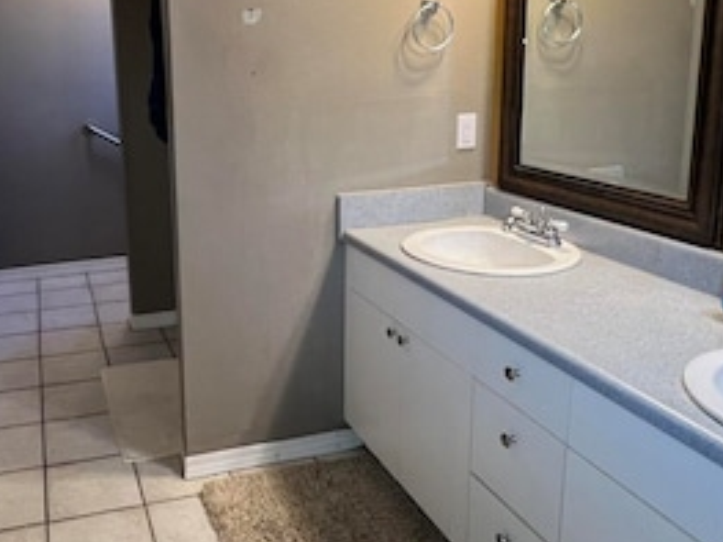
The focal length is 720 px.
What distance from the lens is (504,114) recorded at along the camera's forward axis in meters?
2.46

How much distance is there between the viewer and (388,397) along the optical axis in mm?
2272

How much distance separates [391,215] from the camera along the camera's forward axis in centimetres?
243

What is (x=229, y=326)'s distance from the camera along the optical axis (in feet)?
7.63

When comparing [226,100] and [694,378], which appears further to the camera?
[226,100]

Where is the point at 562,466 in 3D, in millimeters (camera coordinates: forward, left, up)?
(1613, -368, -373)

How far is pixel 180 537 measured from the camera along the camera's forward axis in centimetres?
215

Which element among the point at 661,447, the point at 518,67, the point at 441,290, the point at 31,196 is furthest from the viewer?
the point at 31,196

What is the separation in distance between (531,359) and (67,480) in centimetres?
159

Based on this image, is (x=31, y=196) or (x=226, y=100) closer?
(x=226, y=100)

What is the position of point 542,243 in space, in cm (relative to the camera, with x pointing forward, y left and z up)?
(226, -49, 10)

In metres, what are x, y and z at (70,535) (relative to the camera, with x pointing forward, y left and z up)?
(2.10, 0.88, -0.78)

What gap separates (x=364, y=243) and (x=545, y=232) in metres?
0.52

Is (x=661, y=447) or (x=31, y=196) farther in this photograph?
(x=31, y=196)

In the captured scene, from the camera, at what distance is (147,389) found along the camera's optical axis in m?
2.95

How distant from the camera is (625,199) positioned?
82.0 inches

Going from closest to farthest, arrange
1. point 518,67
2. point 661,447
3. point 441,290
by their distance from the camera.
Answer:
1. point 661,447
2. point 441,290
3. point 518,67

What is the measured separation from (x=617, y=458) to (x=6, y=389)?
2.43 metres

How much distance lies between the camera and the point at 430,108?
240cm

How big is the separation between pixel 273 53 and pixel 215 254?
650 millimetres

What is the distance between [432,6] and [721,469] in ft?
5.08

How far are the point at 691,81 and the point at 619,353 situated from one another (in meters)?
0.75

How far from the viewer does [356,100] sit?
7.47ft
